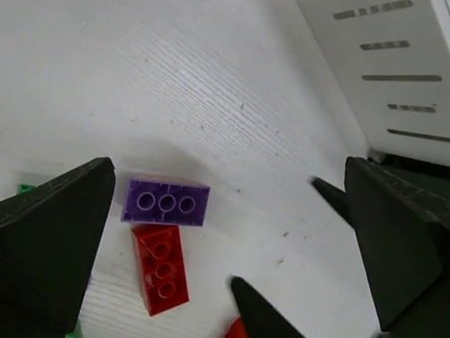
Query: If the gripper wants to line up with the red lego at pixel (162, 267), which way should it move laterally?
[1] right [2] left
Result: 2
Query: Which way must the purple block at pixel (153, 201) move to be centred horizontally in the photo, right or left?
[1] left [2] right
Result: 2
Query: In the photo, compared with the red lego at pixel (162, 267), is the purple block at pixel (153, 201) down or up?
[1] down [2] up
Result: 2
